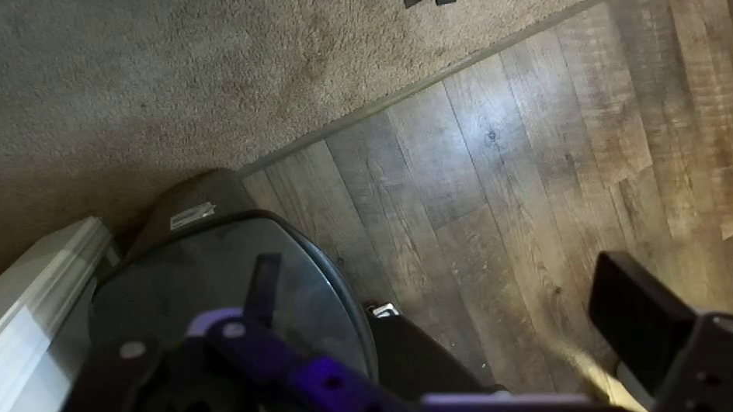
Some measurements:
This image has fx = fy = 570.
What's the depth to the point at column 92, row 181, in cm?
About 118.5 cm from the camera.
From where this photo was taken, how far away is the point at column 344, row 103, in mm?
Roughly 1332 mm from the viewpoint.
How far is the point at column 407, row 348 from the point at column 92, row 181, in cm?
Approximately 74.8 cm.
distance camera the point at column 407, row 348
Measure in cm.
About 115.5 cm.
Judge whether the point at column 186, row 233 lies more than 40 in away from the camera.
no
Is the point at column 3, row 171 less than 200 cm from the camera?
yes
